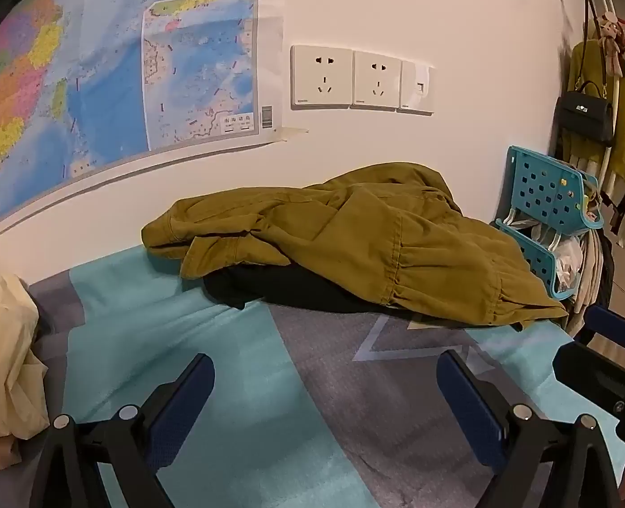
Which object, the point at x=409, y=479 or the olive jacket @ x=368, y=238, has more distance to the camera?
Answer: The olive jacket @ x=368, y=238 lies farther out.
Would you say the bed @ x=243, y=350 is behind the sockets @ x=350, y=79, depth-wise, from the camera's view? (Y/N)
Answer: N
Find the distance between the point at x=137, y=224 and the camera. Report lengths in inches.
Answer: The point at x=137, y=224 sits about 12.6 in away.
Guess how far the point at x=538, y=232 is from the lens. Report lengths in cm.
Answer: 53.2 cm, roughly.
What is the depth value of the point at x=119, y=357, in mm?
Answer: Around 221 mm.
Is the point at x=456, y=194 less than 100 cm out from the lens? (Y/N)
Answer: Y
